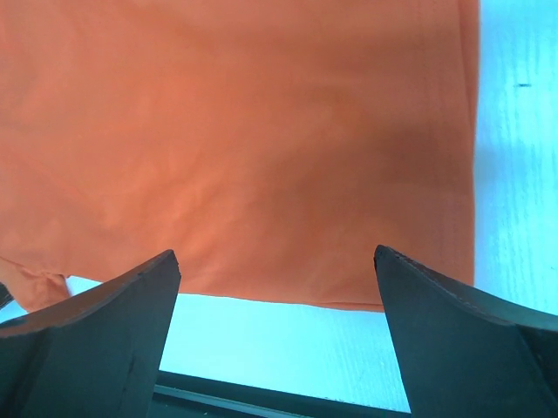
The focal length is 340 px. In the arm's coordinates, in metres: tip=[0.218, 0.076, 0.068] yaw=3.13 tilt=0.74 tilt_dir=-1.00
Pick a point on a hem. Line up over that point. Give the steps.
Hem: pixel (288, 299)
Spot straight below the gripper: (322, 218)
Error right in the picture ≈ -0.023 m
Error up in the picture ≈ -0.059 m
Picture right, in the arm's axes = (cos(yaw), sin(yaw)) = (cos(3.13), sin(3.13)) = (-1.000, 0.012)
Picture up, in the arm's axes = (-sin(yaw), cos(yaw)) = (-0.012, -1.000)
Move = error right × picture right + error up × picture up = -0.023 × (-1.000, 0.012) + (-0.059) × (-0.012, -1.000) = (0.024, 0.059) m
Target = tip + move = (0.218, 0.076) + (0.024, 0.059) = (0.242, 0.135) m
Length of the move = √(0.024² + 0.059²) = 0.064 m
Lined up before moving (within 0.02 m)? 0.064 ≥ 0.02, so no
